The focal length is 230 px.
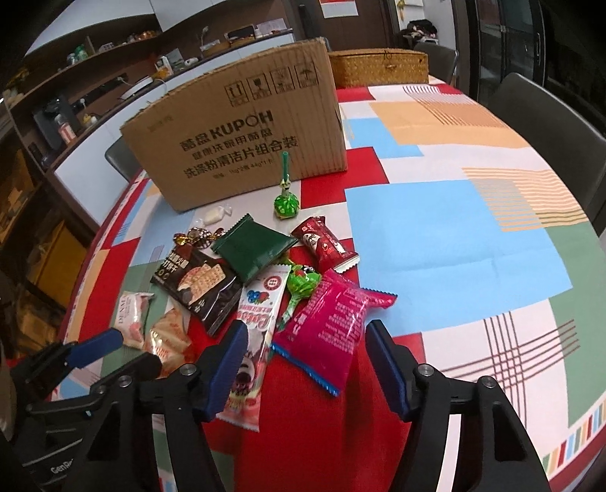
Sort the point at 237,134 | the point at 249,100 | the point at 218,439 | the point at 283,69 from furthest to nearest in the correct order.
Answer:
the point at 237,134
the point at 249,100
the point at 283,69
the point at 218,439

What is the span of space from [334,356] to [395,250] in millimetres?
102

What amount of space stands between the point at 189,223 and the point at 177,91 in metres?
0.166

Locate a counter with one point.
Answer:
(94, 113)

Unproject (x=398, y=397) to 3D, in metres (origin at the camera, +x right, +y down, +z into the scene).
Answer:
(0.033, 0.049, 0.069)

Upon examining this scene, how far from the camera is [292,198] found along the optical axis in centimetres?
21.7

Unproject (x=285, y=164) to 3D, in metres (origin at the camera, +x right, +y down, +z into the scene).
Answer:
(-0.017, -0.078, 0.178)

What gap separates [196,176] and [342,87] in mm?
463

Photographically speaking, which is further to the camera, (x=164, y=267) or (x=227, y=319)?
(x=164, y=267)

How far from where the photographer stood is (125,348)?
0.612 ft

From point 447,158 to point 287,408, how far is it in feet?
1.033

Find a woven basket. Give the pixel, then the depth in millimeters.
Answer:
(378, 68), 404 millimeters

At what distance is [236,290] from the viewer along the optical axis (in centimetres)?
18.6

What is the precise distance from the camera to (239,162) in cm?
22.9

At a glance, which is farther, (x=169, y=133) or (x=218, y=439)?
(x=169, y=133)

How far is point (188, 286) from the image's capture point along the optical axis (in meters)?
0.191

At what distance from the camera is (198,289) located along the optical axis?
187mm

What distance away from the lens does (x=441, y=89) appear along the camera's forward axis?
15.38 inches

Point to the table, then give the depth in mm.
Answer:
(473, 235), 172 mm

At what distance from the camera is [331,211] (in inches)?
8.76

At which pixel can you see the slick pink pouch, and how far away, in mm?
[327, 333], 134 mm
